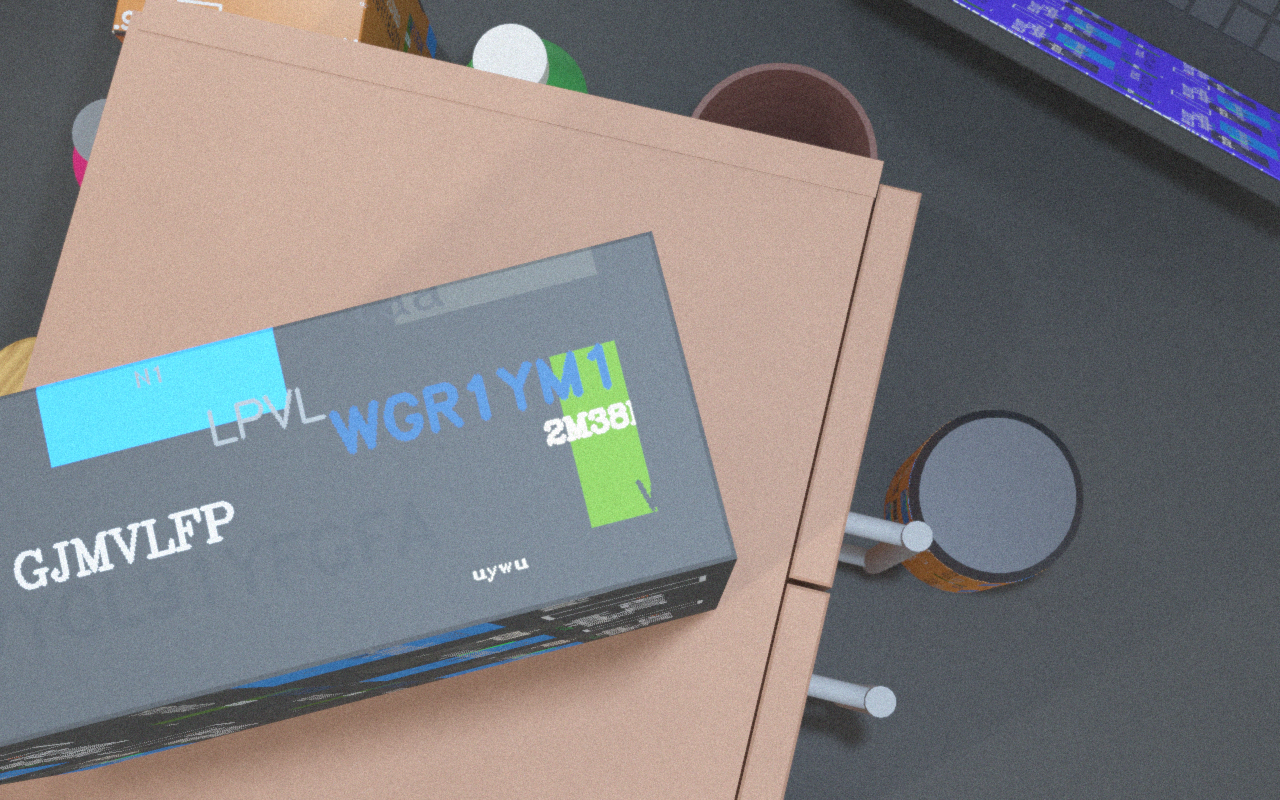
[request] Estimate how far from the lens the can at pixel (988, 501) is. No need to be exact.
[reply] 77cm
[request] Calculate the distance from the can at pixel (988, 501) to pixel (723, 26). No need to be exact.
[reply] 29cm
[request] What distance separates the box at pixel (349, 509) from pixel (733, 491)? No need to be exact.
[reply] 29cm
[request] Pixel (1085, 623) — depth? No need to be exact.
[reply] 87cm
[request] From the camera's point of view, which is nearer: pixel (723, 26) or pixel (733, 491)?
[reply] Pixel (733, 491)
